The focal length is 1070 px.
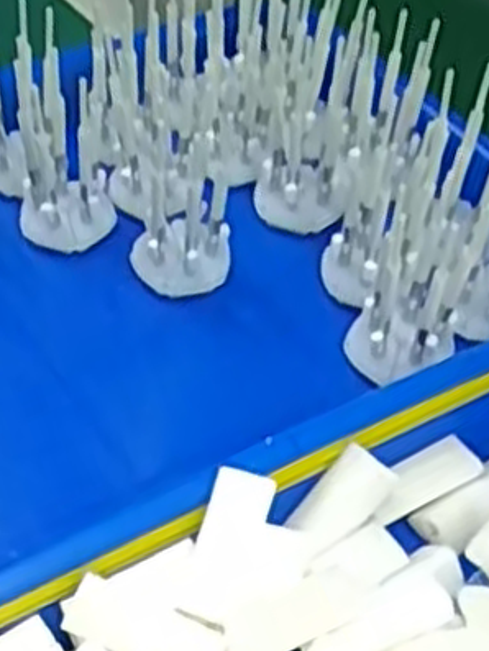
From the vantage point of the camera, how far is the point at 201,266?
0.425m

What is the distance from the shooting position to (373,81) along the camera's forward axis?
47.0cm

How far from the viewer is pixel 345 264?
1.418 feet

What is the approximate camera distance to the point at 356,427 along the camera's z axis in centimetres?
35.3

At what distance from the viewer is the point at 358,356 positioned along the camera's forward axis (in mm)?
407

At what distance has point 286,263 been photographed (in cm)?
45.1

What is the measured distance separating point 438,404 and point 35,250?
0.598ft

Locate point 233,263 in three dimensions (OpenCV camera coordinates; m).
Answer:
(-0.005, -0.024, 0.440)

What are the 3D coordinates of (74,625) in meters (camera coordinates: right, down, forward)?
(-0.049, 0.087, 0.299)

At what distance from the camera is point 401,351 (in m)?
0.405

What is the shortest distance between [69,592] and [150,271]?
0.158 metres

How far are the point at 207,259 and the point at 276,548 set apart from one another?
5.74 inches

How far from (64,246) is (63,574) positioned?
0.572 feet

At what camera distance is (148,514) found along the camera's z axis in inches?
12.64

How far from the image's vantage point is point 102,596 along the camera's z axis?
308mm

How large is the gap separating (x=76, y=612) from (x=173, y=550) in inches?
1.41

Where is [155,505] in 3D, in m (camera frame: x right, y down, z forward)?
(-0.027, 0.055, 0.323)
